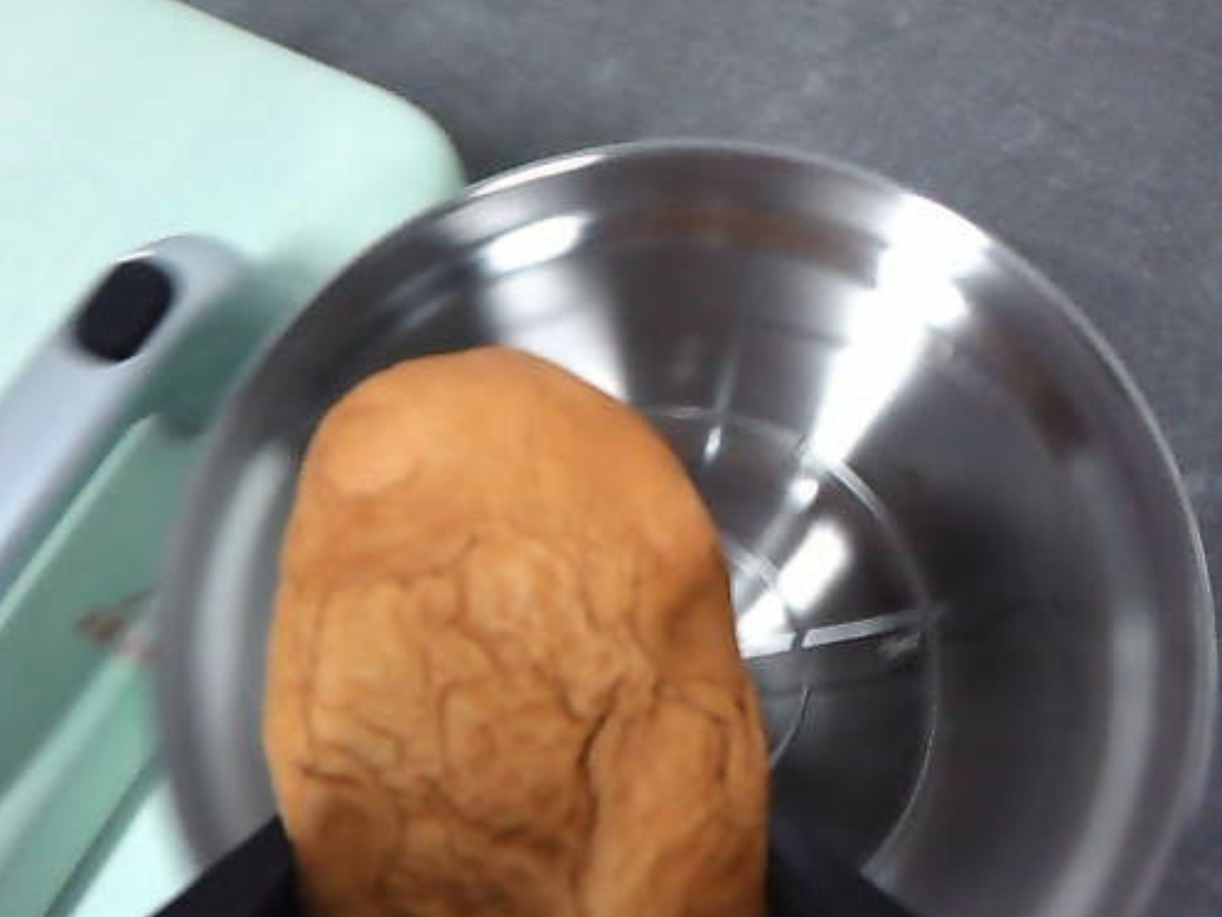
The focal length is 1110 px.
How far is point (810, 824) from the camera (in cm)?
20.3
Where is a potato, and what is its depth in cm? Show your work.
Location: (512, 726)
Edges: (271, 761), (763, 751)
Span in pixels = sqrt((763 - 271)**2 + (761 - 751)**2) = 492 px
Actual span ~ 4.8 cm
Depth = focal length * actual span / span in pixels = 1110 * 4.8 / 492 = 10.8 cm
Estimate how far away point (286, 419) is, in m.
0.187
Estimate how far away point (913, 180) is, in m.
0.340
